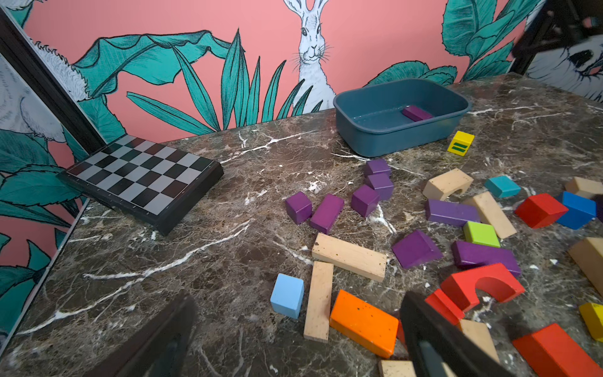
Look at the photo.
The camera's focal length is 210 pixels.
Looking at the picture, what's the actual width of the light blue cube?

Around 3.3 cm

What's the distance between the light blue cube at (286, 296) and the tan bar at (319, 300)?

Around 3.8 cm

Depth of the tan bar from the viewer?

Around 23.1 cm

